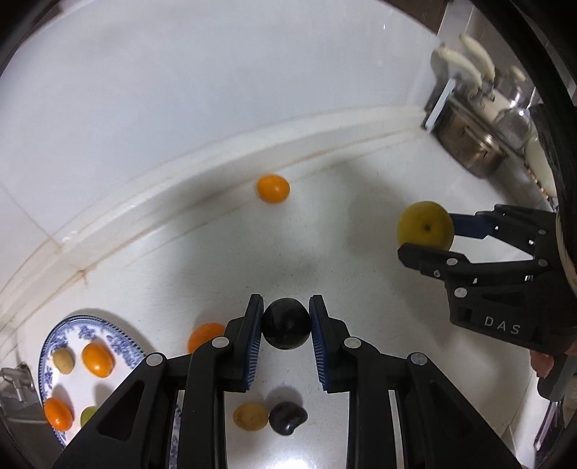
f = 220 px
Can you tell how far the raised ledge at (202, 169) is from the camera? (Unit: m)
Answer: 0.21
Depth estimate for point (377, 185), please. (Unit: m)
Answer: 0.29
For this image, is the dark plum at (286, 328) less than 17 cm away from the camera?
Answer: Yes.
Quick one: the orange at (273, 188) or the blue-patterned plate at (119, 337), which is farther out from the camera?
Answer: orange
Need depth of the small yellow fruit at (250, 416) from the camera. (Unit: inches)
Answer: 5
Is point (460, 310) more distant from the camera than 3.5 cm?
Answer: Yes.
